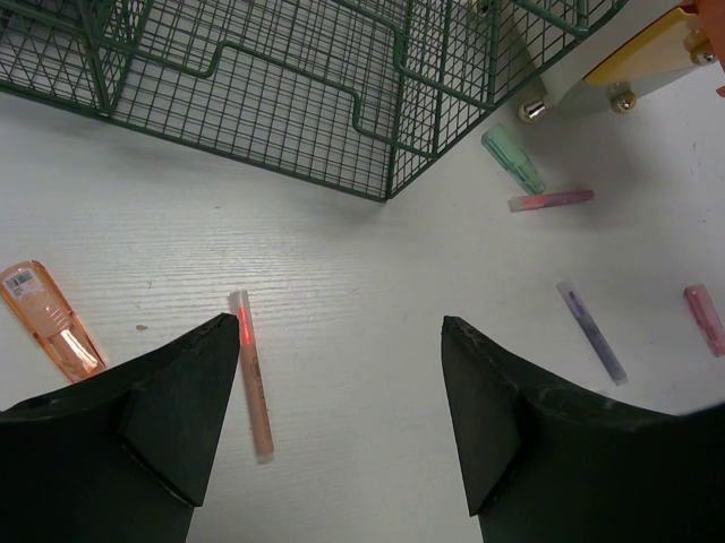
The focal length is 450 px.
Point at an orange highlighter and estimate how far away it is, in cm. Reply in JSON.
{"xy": [240, 299], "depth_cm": 32.2}
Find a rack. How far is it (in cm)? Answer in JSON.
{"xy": [296, 95], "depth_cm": 38.1}
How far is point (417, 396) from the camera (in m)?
0.36
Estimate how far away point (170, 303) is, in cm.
30.6
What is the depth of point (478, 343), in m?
0.11
